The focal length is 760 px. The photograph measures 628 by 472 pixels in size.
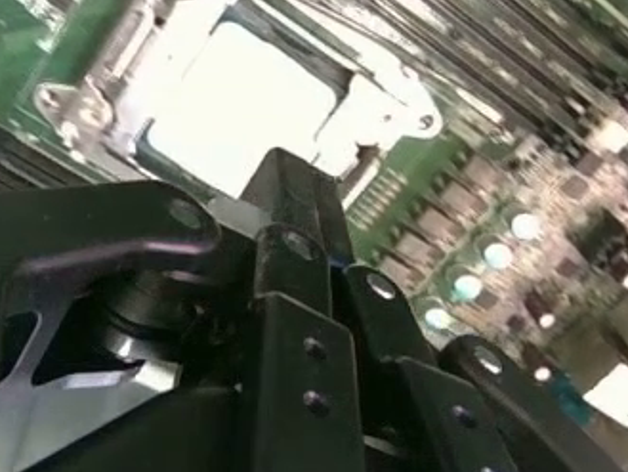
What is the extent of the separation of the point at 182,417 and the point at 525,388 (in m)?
0.059

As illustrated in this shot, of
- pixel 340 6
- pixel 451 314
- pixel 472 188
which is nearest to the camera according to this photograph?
pixel 340 6

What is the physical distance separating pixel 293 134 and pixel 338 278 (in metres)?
0.099

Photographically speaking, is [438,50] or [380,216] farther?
[380,216]

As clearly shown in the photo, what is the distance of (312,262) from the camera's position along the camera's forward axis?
0.397ft

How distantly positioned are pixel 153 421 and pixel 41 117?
161mm

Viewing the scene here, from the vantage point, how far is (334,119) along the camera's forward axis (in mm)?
219

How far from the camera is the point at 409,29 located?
21.5cm

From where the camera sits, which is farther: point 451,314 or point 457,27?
point 451,314

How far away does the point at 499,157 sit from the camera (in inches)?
9.39

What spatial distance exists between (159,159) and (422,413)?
14.6 cm

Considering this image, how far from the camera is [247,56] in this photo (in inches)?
8.13

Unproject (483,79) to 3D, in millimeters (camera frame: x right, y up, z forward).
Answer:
(49, 45, 224)

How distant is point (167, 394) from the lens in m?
0.085

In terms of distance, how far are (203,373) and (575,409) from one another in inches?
8.04

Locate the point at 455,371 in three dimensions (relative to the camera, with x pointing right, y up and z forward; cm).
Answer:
(2.1, -2.1, 11.7)

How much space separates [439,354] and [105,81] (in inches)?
5.19

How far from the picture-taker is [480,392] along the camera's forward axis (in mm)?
104

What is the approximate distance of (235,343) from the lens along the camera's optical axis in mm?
100

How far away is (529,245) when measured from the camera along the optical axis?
25.5 centimetres

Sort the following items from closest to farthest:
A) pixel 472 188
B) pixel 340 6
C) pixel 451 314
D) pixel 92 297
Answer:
pixel 92 297
pixel 340 6
pixel 472 188
pixel 451 314

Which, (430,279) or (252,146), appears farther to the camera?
(430,279)

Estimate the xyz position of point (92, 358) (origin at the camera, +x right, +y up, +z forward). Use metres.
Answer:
(-0.032, -0.017, 0.105)
